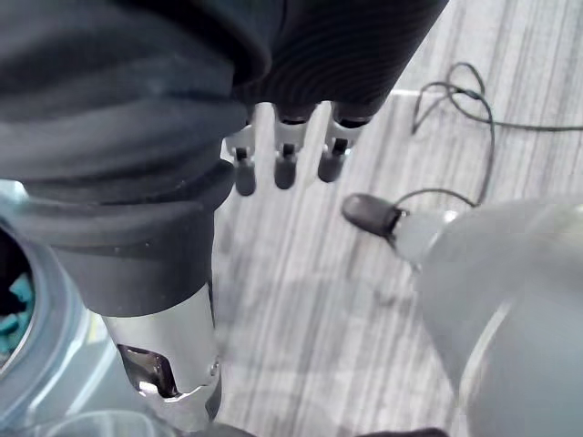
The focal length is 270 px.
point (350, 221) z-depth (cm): 59
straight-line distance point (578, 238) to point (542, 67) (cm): 56
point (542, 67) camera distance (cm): 50
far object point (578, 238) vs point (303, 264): point (303, 264)
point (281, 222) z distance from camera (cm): 63
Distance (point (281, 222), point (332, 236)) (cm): 12
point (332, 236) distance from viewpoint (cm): 60
